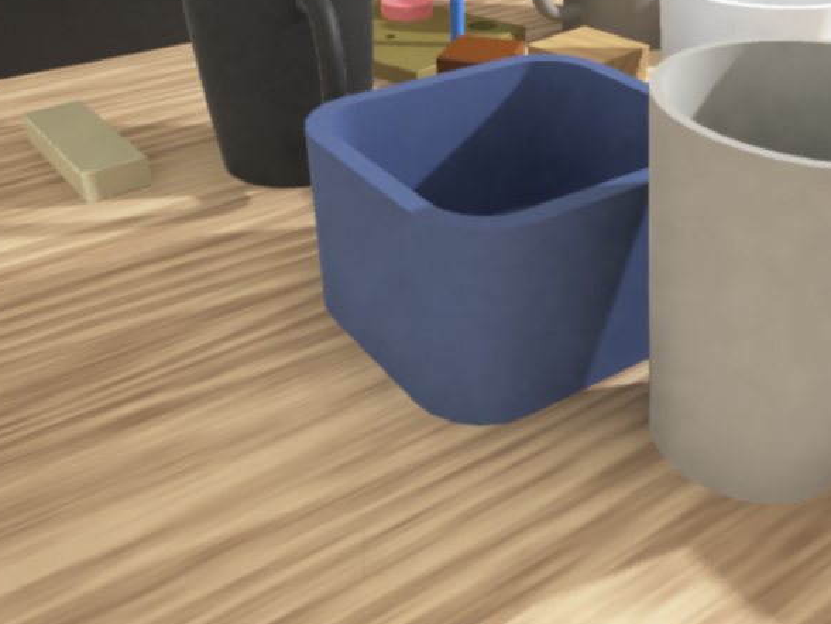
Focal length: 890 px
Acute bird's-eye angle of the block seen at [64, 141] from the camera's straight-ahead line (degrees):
34
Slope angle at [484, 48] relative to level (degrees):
0
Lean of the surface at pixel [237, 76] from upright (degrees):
3
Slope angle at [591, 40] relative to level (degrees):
0
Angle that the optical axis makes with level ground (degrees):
35
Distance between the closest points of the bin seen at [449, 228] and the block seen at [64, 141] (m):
0.119
